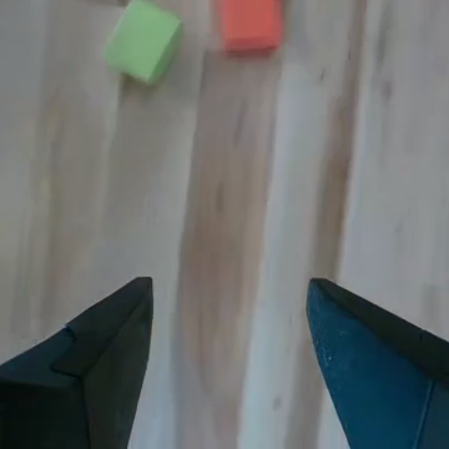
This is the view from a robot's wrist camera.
(1) In image coordinates where x increases rightward, what sign, positive or negative, does the horizontal displacement from the red block at pixel <248, 23> to the green block at pixel <144, 40> have?
Solution: Negative.
(2) If a vertical crop line were drawn between the green block at pixel <144, 40> and the red block at pixel <248, 23>, which side, right or left, should you keep to retain the red block at pixel <248, 23>?
Solution: Right.
